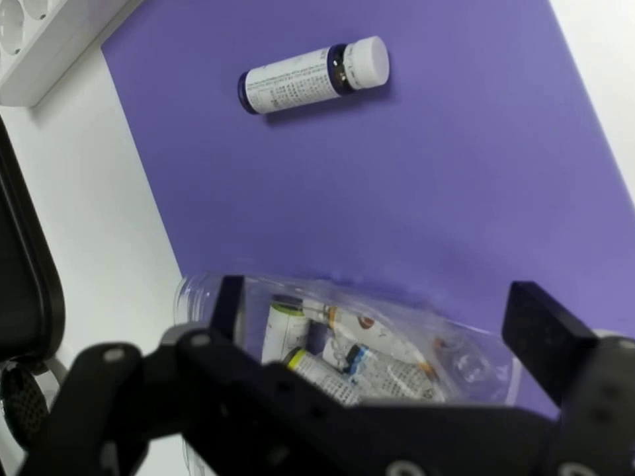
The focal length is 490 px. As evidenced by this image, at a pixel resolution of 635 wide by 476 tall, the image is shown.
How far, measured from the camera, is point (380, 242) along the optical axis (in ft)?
0.850

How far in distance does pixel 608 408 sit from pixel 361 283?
180 mm

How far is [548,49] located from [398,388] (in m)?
0.161

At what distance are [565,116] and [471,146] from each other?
3.9 centimetres

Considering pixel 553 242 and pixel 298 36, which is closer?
pixel 553 242

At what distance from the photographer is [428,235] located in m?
0.245

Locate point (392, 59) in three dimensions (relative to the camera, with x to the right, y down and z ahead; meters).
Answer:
(0.036, -0.087, 0.240)

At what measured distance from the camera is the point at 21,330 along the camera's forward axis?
1.366 ft

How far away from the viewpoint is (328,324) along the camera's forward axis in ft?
0.822

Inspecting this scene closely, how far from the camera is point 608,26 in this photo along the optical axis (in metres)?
0.197

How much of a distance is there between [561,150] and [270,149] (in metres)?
0.150

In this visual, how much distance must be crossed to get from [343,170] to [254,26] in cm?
9.9

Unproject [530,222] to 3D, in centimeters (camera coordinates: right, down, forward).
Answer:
(9.4, -0.7, 22.1)

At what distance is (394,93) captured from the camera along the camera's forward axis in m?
0.242

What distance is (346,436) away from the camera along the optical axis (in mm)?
78

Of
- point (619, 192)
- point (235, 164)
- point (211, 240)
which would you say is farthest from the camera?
point (211, 240)

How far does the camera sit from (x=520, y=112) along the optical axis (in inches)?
8.51

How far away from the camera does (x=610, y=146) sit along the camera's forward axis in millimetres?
202

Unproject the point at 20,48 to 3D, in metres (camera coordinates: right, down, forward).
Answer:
(-0.218, -0.139, 0.345)

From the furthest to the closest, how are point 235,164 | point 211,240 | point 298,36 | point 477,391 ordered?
point 211,240 > point 235,164 > point 298,36 > point 477,391

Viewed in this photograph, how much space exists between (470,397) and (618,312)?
0.072 m

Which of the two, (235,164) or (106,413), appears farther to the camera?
(235,164)

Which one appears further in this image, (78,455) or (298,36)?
(298,36)
